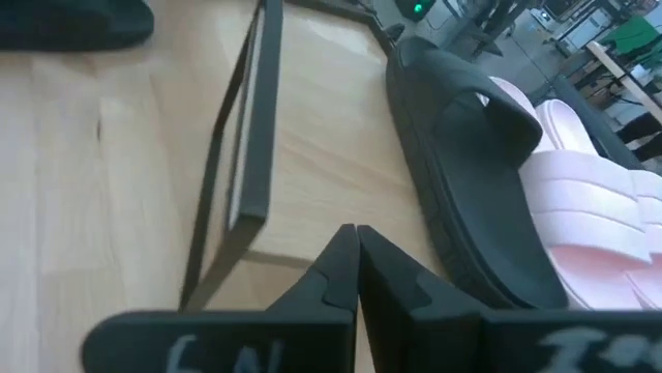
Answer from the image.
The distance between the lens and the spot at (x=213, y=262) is 6.0in.
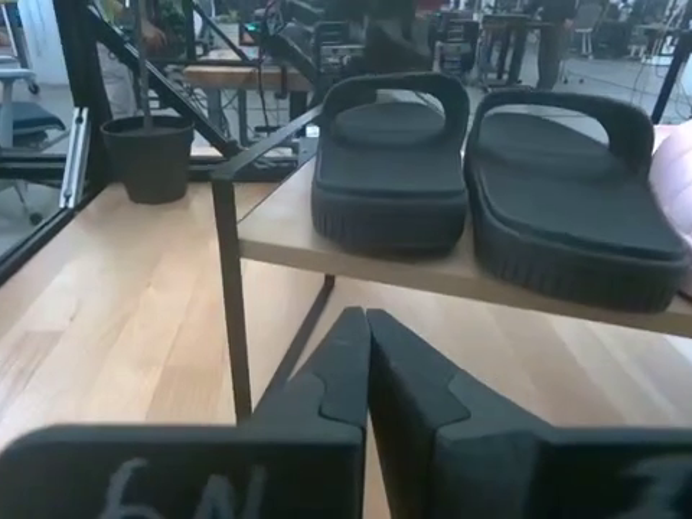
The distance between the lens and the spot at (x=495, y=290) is 8.0in.
